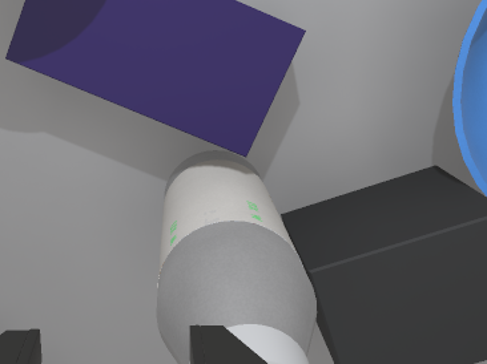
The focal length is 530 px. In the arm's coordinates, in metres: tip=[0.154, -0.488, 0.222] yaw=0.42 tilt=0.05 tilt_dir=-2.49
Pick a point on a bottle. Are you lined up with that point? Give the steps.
Bottle: pixel (230, 262)
Spot straight below the gripper: (150, 149)
Error right in the picture ≈ 0.027 m
Error up in the picture ≈ -0.004 m
Picture right, in the arm's axes = (cos(yaw), sin(yaw)) = (cos(0.42), sin(0.42)) = (0.913, 0.408)
Picture up, in the arm's axes = (-sin(yaw), cos(yaw)) = (-0.408, 0.913)
Move = error right × picture right + error up × picture up = 0.027 × (0.913, 0.408) + (-0.004) × (-0.408, 0.913) = (0.026, 0.007) m
New position = tip + move = (0.154, -0.488) + (0.026, 0.007) = (0.180, -0.481) m
Distance to move = √(0.026² + 0.007²) = 0.027 m
Lined up (within 0.02 m)? 0.027 ≥ 0.02, so no
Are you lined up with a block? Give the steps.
Block: pixel (152, 40)
Spot straight below the gripper: (150, 149)
Error right in the picture ≈ 0.003 m
Error up in the picture ≈ 0.051 m
Picture right, in the arm's axes = (cos(yaw), sin(yaw)) = (cos(0.42), sin(0.42)) = (0.913, 0.408)
Picture up, in the arm's axes = (-sin(yaw), cos(yaw)) = (-0.408, 0.913)
Move = error right × picture right + error up × picture up = 0.003 × (0.913, 0.408) + 0.051 × (-0.408, 0.913) = (-0.018, 0.048) m
New position = tip + move = (0.154, -0.488) + (-0.018, 0.048) = (0.136, -0.440) m
Distance to move = √((-0.018)² + 0.048²) = 0.051 m
Lined up (within 0.02 m)? 0.051 ≥ 0.02, so no
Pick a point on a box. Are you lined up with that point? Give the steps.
Box: pixel (414, 273)
Spot straight below the gripper: (150, 149)
Error right in the picture ≈ 0.098 m
Error up in the picture ≈ -0.032 m
Picture right, in the arm's axes = (cos(yaw), sin(yaw)) = (cos(0.42), sin(0.42)) = (0.913, 0.408)
Picture up, in the arm's axes = (-sin(yaw), cos(yaw)) = (-0.408, 0.913)
Move = error right × picture right + error up × picture up = 0.098 × (0.913, 0.408) + (-0.032) × (-0.408, 0.913) = (0.103, 0.011) m
New position = tip + move = (0.154, -0.488) + (0.103, 0.011) = (0.257, -0.477) m
Distance to move = √(0.103² + 0.011²) = 0.104 m
Lined up (within 0.02 m)? 0.104 ≥ 0.02, so no
